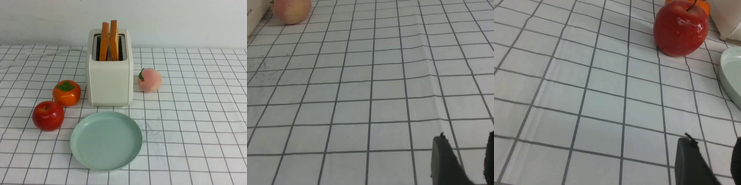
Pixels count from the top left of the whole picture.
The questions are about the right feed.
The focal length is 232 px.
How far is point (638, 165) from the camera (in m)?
0.211
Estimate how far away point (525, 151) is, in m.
0.191
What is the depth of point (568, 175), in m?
0.187
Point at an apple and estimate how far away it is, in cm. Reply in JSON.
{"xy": [680, 28], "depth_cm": 30.8}
